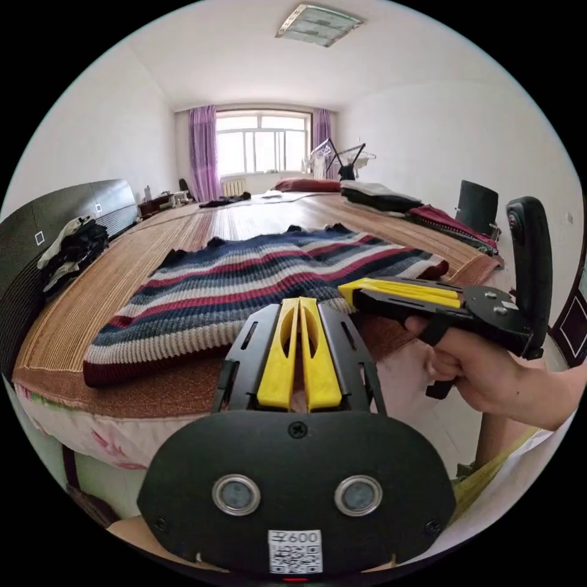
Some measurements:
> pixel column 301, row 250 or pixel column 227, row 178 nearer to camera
pixel column 301, row 250
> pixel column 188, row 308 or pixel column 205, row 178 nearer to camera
pixel column 188, row 308
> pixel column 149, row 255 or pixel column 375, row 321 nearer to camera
pixel column 375, row 321
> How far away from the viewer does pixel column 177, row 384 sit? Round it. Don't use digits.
seventeen centimetres
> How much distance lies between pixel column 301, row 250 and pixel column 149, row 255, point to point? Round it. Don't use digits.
sixty-two centimetres
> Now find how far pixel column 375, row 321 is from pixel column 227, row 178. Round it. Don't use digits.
five hundred sixty-five centimetres
